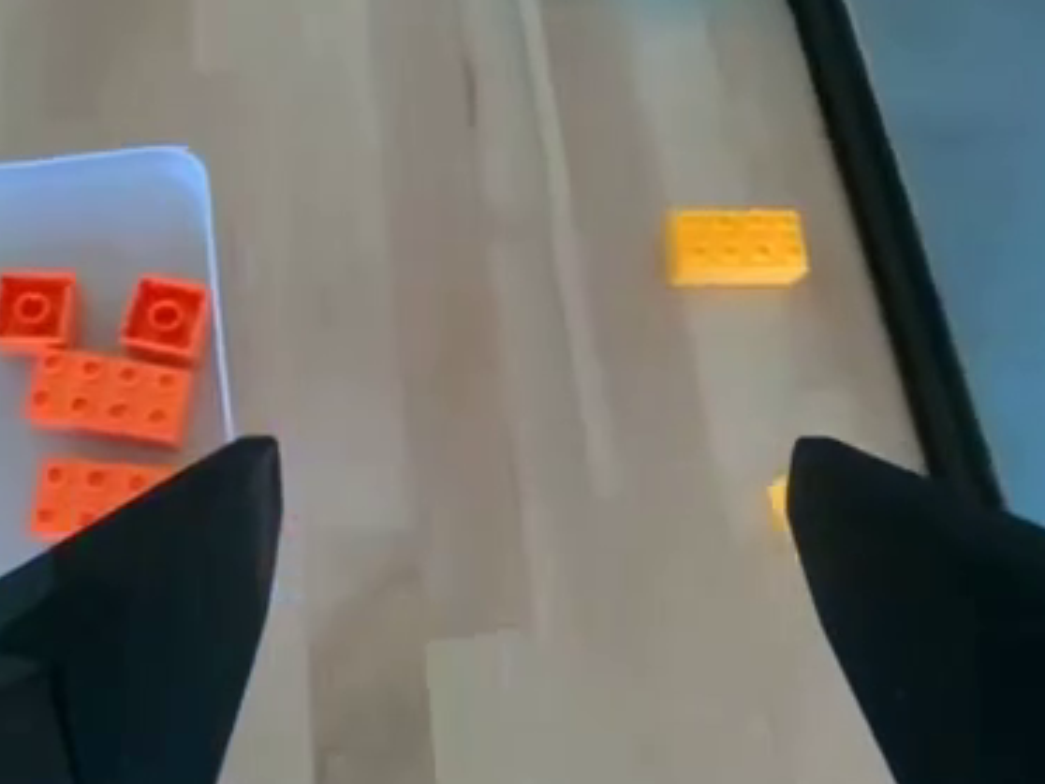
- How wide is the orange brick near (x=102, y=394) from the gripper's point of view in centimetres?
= 3.3
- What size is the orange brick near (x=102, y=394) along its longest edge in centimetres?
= 6.6
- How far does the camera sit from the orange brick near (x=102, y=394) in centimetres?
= 38.3
